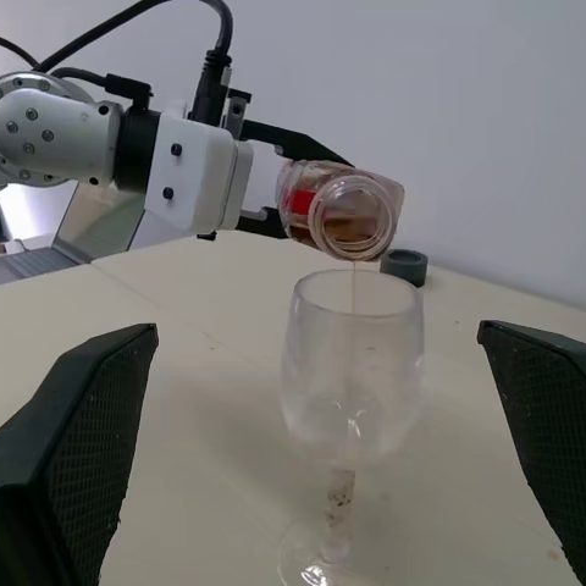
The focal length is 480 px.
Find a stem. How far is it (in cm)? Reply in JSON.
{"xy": [335, 549], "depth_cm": 28.8}
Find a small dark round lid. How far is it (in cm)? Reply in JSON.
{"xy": [403, 263], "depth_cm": 63.2}
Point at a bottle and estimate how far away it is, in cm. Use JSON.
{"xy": [338, 208], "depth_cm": 22.2}
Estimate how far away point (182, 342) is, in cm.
50.0
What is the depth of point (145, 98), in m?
0.25
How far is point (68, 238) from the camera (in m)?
0.95
